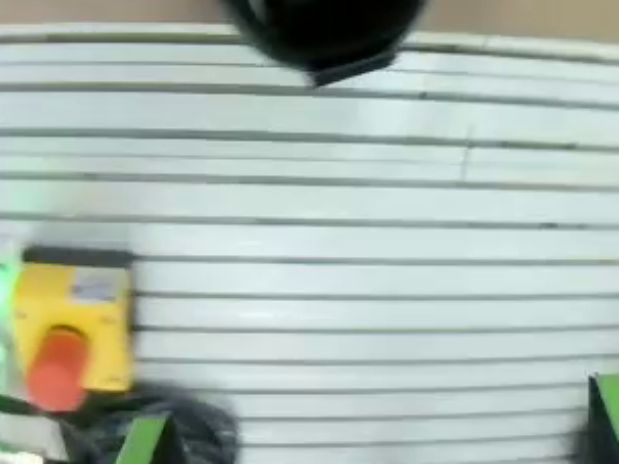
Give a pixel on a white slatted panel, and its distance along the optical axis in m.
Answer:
(391,213), 0.481 m

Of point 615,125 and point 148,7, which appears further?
point 615,125

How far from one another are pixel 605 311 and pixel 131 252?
0.352 m

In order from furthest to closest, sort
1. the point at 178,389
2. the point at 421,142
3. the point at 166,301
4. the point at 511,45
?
the point at 178,389, the point at 166,301, the point at 421,142, the point at 511,45

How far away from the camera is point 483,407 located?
0.585 m

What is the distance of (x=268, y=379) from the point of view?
557 millimetres

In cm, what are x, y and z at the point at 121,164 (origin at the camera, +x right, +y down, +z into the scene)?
(-11.9, -4.2, 45.6)

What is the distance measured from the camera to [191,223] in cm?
48.0

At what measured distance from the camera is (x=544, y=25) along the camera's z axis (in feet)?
0.914

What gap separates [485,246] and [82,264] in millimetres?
276

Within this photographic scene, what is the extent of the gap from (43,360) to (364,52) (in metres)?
0.321

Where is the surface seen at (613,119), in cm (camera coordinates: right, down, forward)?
(19.6, -7.2, 44.8)

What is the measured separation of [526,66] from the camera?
42.8 centimetres

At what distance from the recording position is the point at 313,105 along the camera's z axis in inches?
17.28

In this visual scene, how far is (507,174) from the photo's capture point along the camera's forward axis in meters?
0.469

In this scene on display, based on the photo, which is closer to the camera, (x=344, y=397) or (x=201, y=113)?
(x=201, y=113)

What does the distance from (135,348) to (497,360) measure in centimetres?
27.5

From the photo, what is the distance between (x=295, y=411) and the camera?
57.7 centimetres
